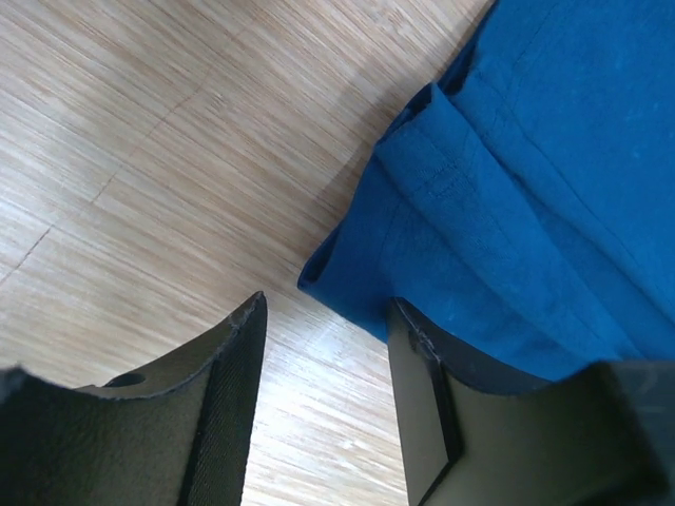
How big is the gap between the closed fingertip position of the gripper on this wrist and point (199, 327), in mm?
48

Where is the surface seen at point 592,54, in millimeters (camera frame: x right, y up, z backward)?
(102, 81, -165)

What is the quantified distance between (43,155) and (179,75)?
0.047m

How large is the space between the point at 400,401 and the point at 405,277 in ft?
0.174

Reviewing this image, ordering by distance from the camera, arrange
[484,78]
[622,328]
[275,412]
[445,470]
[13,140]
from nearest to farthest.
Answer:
1. [445,470]
2. [13,140]
3. [484,78]
4. [275,412]
5. [622,328]

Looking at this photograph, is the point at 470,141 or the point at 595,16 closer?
the point at 470,141

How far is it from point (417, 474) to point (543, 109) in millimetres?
142

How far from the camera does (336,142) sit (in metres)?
0.147

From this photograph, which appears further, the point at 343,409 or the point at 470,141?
the point at 343,409

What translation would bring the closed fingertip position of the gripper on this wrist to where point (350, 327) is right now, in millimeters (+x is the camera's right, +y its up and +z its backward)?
(8, -11, -19)

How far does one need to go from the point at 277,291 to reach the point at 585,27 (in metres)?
0.158

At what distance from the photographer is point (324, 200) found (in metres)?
0.152

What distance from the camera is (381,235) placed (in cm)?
15.0

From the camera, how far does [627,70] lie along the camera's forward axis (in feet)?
0.568

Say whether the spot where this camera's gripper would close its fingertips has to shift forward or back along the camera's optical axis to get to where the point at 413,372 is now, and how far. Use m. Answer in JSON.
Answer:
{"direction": "back", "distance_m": 0.049}

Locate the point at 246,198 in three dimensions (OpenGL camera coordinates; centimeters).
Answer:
(-3.2, 2.0, -14.3)

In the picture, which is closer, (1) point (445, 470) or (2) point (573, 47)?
(1) point (445, 470)

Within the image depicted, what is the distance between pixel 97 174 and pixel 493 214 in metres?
0.131

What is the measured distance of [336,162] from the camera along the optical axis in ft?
0.490

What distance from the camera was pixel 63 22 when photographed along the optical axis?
0.116 m

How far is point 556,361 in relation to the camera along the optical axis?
0.197 m

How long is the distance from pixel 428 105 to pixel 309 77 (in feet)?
0.137

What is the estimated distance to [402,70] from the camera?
0.148m

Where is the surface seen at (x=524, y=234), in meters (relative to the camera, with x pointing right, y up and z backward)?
(0.071, 0.008, -0.157)

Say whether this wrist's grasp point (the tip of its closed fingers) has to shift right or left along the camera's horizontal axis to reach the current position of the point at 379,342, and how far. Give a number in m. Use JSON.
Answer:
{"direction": "right", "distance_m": 0.020}

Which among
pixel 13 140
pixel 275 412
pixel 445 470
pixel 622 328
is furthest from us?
pixel 622 328

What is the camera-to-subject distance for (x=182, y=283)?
0.144m
